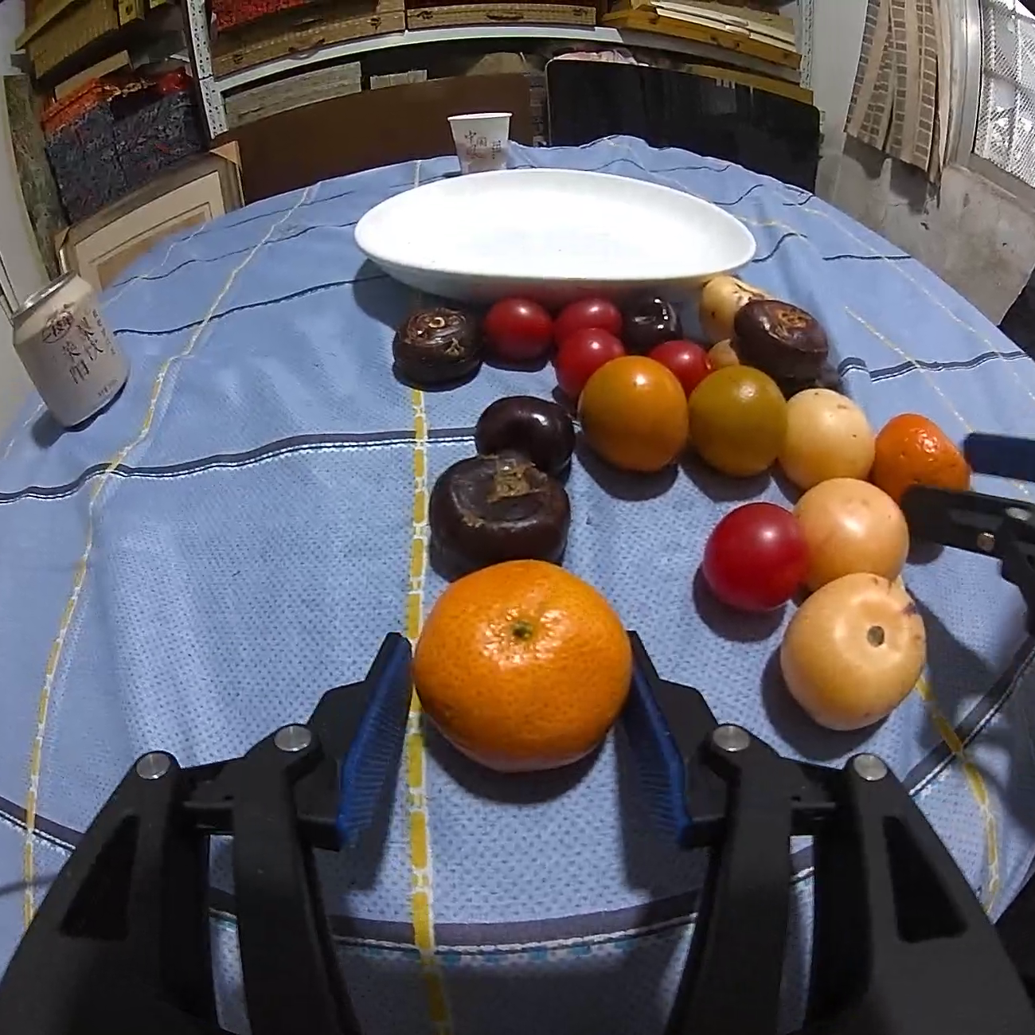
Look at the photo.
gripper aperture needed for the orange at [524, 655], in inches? 1.7 in.
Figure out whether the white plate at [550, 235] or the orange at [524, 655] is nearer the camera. The orange.
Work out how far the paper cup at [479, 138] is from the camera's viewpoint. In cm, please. 42.3 cm.
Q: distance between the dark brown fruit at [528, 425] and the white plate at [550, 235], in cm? 23.1 cm.
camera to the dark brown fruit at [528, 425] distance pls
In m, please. 0.152 m.
